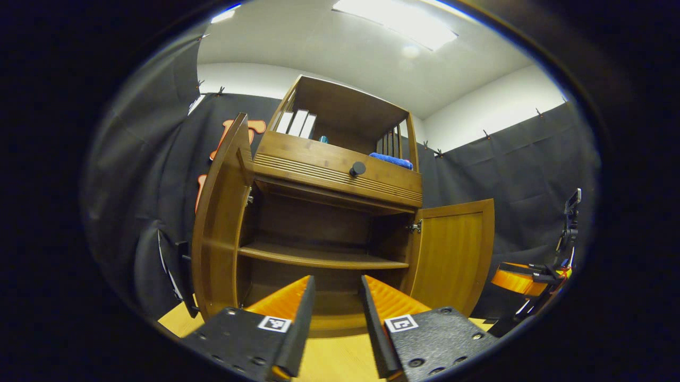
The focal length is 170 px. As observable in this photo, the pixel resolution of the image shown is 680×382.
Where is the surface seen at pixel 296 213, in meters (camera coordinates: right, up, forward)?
(-0.202, -0.106, 0.792)

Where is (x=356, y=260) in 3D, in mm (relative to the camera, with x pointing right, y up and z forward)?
(63, -265, 556)

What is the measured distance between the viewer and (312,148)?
1.534 ft

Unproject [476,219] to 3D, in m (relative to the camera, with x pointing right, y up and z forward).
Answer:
(0.356, -0.076, 0.326)

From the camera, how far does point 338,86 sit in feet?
2.154

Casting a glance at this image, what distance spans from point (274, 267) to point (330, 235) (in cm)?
32.8

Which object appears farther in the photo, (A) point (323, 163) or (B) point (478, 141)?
(B) point (478, 141)

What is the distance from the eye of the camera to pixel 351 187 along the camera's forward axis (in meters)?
0.471

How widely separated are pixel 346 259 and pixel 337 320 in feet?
0.912

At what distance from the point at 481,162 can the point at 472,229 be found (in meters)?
0.970

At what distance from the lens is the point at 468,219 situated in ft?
1.150

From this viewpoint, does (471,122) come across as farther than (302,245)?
Yes

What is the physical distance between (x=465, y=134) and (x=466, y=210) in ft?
6.149

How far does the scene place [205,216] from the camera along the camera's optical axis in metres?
0.125

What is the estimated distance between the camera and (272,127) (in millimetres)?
480

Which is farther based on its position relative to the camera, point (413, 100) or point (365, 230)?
point (413, 100)

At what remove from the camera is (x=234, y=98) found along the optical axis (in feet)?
2.723

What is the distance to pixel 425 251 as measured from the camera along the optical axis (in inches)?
17.98

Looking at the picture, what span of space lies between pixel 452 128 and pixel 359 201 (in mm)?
2148

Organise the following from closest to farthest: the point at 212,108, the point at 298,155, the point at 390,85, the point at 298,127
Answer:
the point at 298,155 < the point at 298,127 < the point at 212,108 < the point at 390,85

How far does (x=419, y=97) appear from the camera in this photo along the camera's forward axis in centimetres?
187.5

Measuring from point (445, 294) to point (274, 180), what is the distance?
59.9cm

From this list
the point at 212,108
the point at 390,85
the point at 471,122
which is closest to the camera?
the point at 212,108
